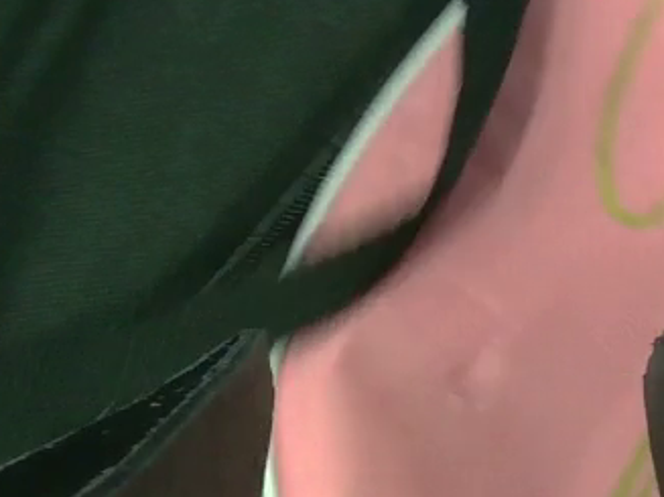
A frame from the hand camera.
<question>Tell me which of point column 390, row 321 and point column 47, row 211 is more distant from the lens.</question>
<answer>Point column 47, row 211</answer>
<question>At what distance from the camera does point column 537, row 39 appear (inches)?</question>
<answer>7.2 in</answer>
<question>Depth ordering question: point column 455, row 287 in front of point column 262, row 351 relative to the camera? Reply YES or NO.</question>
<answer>NO</answer>
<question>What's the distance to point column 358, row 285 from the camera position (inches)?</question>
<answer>7.3 in</answer>
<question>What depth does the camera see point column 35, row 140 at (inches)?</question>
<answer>9.0 in</answer>
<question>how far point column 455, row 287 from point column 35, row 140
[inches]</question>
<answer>4.5 in</answer>
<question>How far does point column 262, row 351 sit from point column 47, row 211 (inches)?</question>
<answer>4.2 in</answer>
